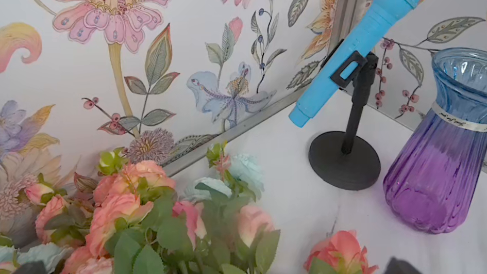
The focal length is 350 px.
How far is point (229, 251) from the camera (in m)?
0.414
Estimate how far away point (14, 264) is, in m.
0.348
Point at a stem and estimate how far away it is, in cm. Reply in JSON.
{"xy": [116, 45], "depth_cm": 43.3}
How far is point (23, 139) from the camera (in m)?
0.408
